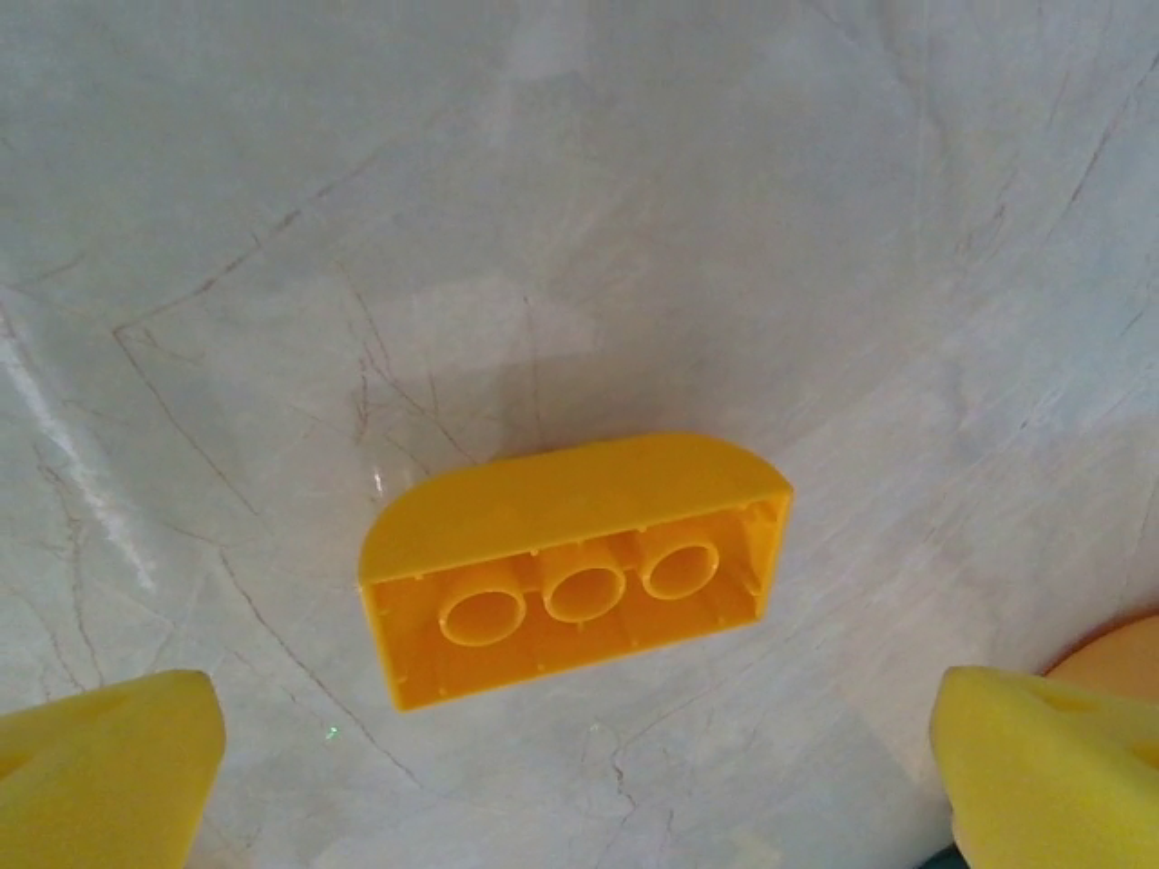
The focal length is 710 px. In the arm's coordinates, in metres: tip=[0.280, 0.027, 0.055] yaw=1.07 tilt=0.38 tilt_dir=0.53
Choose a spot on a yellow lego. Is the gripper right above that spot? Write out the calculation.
Yellow lego: pixel (576, 565)
Spot straight below the gripper: (533, 598)
Offset right in the picture ≈ 0.006 m
Offset up in the picture ≈ 0.006 m
Picture right, in the arm's axes = (cos(yaw), sin(yaw)) = (cos(1.07), sin(1.07)) = (0.480, 0.877)
Picture up, in the arm's axes = (-sin(yaw), cos(yaw)) = (-0.877, 0.480)
Move = offset right × picture right + offset up × picture up = 0.006 × (0.480, 0.877) + 0.006 × (-0.877, 0.480) = (-0.002, 0.008) m
Goal = tip + move = (0.280, 0.027) + (-0.002, 0.008) = (0.278, 0.035) m
Distance to move = √((-0.002)² + 0.008²) = 0.008 m
Lined up (within 0.02 m)? 0.008 < 0.02, so yes
